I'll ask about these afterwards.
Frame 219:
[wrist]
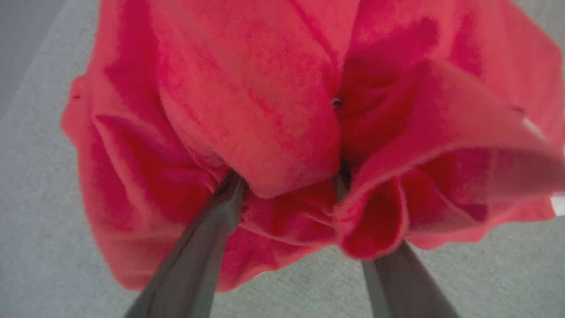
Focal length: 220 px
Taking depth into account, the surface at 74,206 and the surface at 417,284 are 183 mm apart.
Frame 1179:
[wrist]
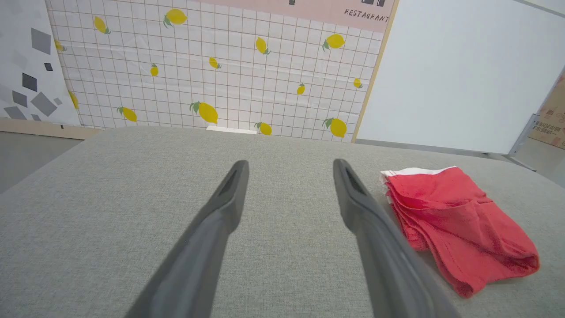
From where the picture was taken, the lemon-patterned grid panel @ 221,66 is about 841 mm away.
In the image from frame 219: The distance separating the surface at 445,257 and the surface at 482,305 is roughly 40 mm.
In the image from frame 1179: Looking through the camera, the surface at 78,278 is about 175 mm away.
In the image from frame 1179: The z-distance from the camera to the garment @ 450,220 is 224 mm.
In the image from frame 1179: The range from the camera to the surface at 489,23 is 912 mm.
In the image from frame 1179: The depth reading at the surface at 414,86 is 1043 mm.
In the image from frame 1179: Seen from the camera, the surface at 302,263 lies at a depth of 211 mm.
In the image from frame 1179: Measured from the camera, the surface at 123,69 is 831 mm away.
